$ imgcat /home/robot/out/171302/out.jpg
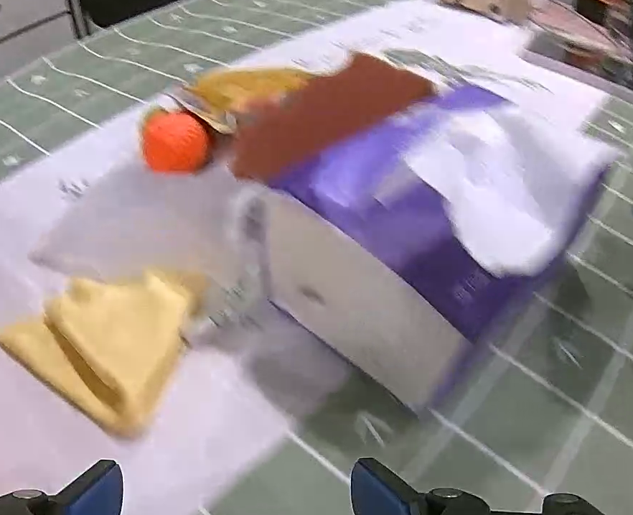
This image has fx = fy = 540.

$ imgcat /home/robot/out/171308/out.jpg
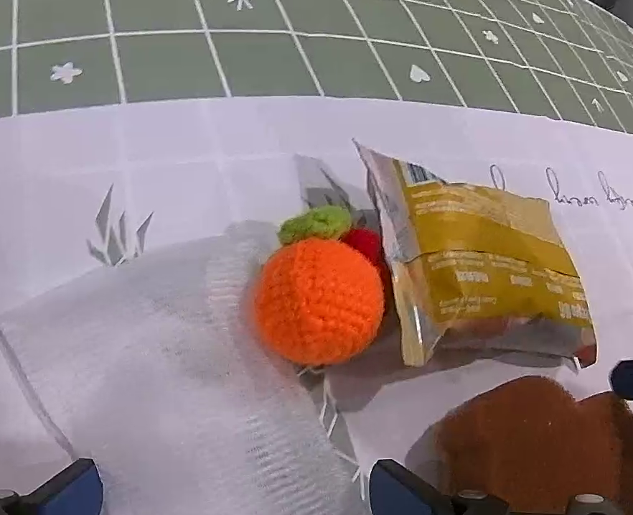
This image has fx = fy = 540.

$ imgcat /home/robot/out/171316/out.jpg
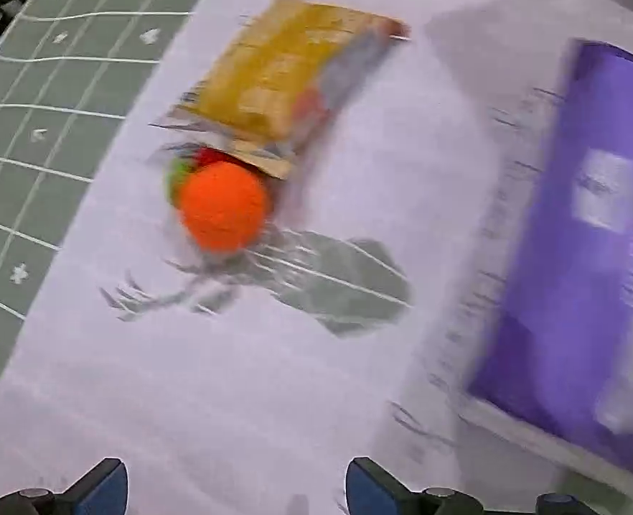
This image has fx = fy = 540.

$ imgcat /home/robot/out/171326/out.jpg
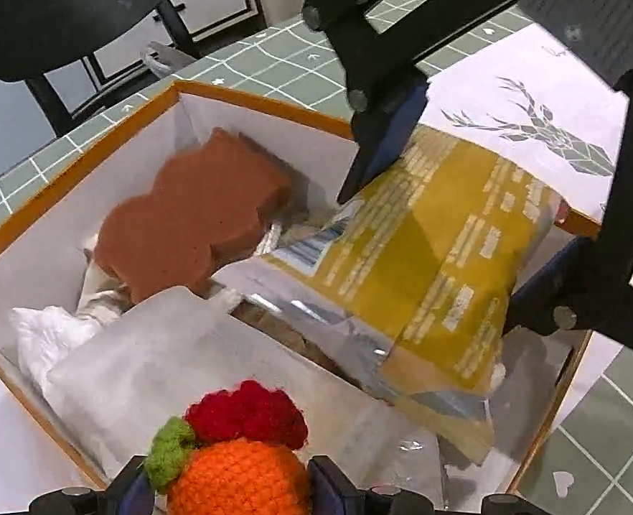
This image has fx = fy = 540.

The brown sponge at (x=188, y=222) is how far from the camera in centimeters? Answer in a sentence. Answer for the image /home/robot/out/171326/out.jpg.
The camera is 31.1cm from the brown sponge at (x=188, y=222).
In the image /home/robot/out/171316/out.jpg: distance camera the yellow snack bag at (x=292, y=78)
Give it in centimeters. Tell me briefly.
Estimated at 24.5cm.
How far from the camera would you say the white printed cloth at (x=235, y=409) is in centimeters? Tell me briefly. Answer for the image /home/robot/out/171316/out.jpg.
23.0cm from the camera.
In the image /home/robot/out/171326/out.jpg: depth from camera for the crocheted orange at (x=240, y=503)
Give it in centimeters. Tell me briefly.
Maybe 12.5cm.
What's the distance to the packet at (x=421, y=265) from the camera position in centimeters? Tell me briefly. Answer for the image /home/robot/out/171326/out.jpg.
15.1cm, roughly.
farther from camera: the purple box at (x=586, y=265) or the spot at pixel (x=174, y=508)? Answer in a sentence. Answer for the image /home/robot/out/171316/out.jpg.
The more distant is the spot at pixel (x=174, y=508).
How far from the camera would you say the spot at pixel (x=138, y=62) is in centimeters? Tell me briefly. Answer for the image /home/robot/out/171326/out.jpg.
Roughly 193.9cm from the viewpoint.
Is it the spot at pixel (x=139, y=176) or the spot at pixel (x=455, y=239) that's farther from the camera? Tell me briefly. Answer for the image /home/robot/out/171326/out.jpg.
Probably the spot at pixel (x=139, y=176).
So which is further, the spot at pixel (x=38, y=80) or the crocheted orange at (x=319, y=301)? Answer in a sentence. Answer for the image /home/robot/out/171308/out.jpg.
The spot at pixel (x=38, y=80) is deeper.
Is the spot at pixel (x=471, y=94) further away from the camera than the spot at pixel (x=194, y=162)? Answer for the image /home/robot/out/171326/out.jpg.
Yes.
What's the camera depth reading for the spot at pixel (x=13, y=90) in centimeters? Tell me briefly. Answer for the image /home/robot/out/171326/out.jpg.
Close to 161.6cm.
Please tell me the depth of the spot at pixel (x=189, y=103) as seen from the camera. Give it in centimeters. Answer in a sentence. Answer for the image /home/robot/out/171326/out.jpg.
Its depth is about 35.7cm.
